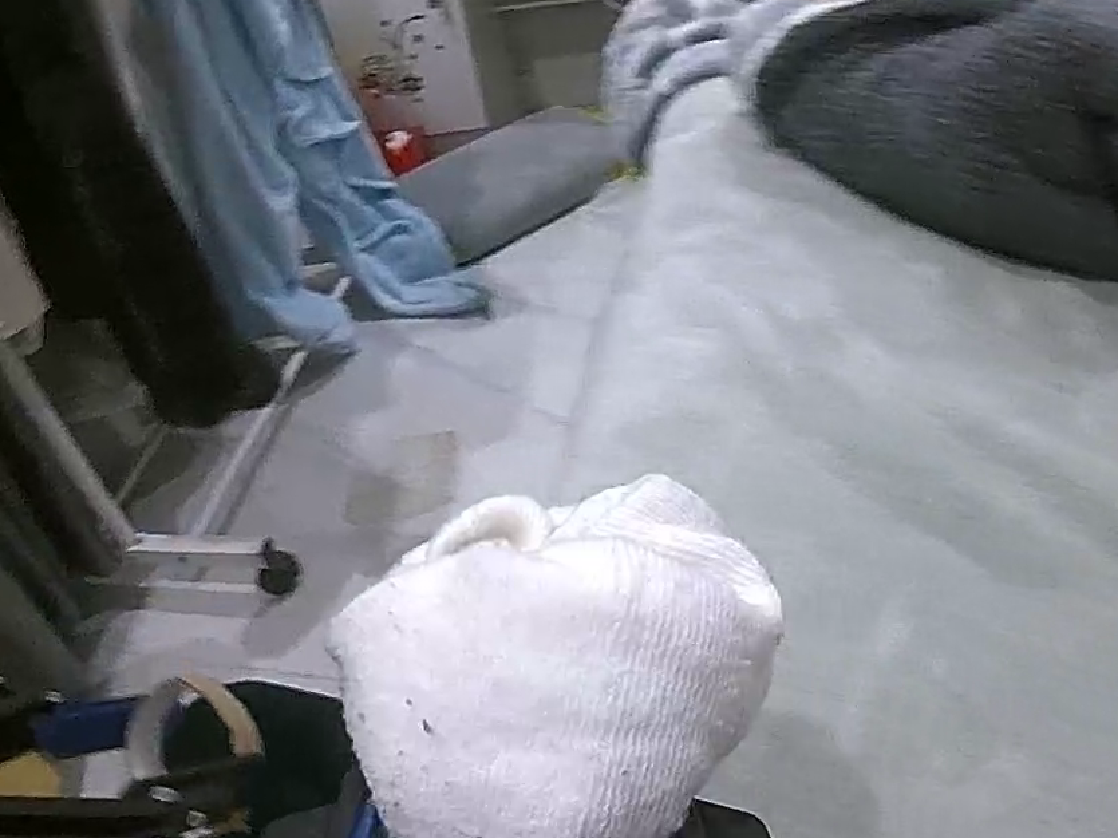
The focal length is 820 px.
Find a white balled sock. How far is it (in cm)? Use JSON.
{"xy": [548, 675], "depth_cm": 9.4}
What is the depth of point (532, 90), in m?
1.72
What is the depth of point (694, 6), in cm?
62.2
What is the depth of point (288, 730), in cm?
45.6
